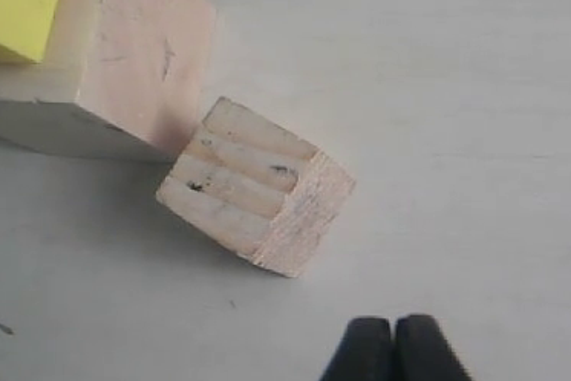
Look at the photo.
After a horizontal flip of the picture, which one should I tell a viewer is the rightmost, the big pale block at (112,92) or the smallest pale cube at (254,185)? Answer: the big pale block
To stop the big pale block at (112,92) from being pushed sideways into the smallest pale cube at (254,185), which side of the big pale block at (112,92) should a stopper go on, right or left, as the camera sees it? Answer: right
